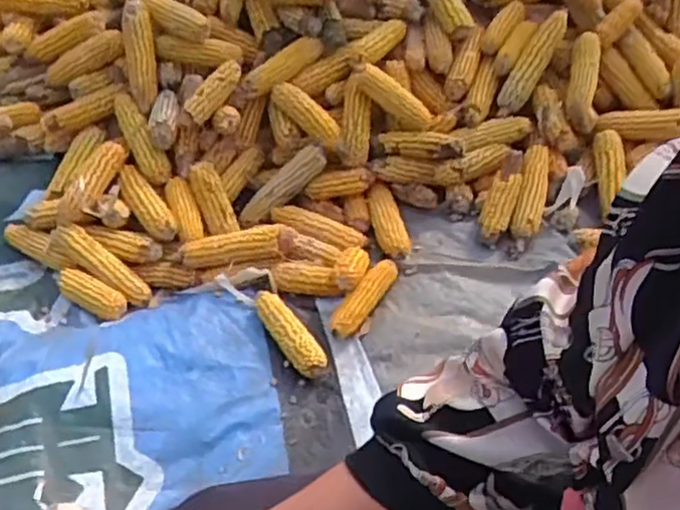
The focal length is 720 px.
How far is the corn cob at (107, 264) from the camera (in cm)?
119.5
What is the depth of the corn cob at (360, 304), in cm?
119.0
